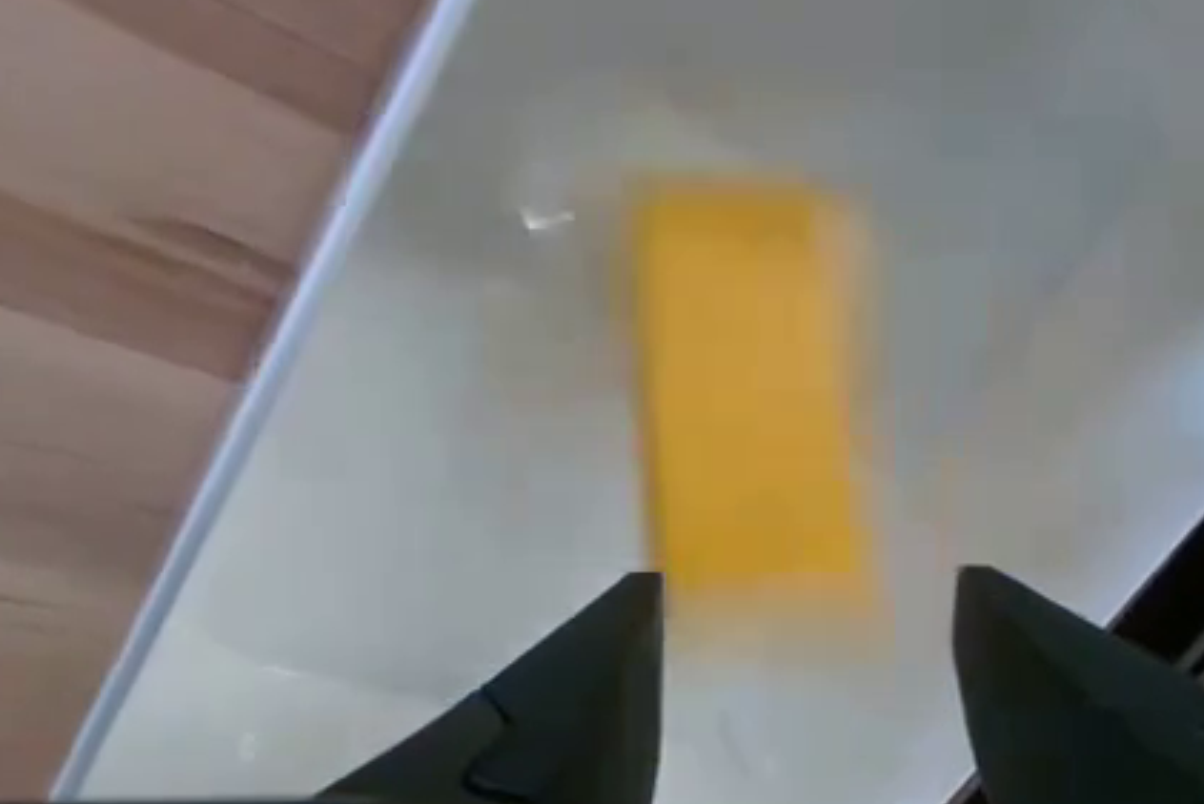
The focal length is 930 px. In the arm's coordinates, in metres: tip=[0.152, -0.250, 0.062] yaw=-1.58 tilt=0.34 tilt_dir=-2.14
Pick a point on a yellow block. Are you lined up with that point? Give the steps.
Yellow block: pixel (750, 424)
Spot straight below the gripper: (694, 397)
Gap right in the image ~ 0.009 m
Gap up in the image ~ -0.005 m
Image right, in the arm's axes = (cos(yaw), sin(yaw)) = (cos(-1.58), sin(-1.58)) = (-0.009, -1.000)
Image up, in the arm's axes = (-sin(yaw), cos(yaw)) = (1.000, -0.009)
Move = gap right * image right + gap up * image up = 0.009 * (-0.009, -1.000) + (-0.005) * (1.000, -0.009) = (-0.005, -0.009) m
Target = tip + move = (0.152, -0.250) + (-0.005, -0.009) = (0.147, -0.259) m
Distance to move = sqrt((-0.005)**2 + (-0.009)**2) = 0.010 m
Lined up (within 0.02 m)? 0.010 < 0.02, so yes
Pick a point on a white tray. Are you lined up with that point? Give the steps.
White tray: pixel (1171, 304)
Spot straight below the gripper: (694, 397)
Gap right in the image ~ 0.093 m
Gap up in the image ~ 0.007 m
Image right, in the arm's axes = (cos(yaw), sin(yaw)) = (cos(-1.58), sin(-1.58)) = (-0.009, -1.000)
Image up, in the arm's axes = (-sin(yaw), cos(yaw)) = (1.000, -0.009)
Move = gap right * image right + gap up * image up = 0.093 * (-0.009, -1.000) + 0.007 * (1.000, -0.009) = (0.006, -0.093) m
Target = tip + move = (0.152, -0.250) + (0.006, -0.093) = (0.158, -0.343) m
Distance to move = sqrt(0.006**2 + (-0.093)**2) = 0.093 m
Lined up (within 0.02 m)? 0.093 >= 0.02, so no
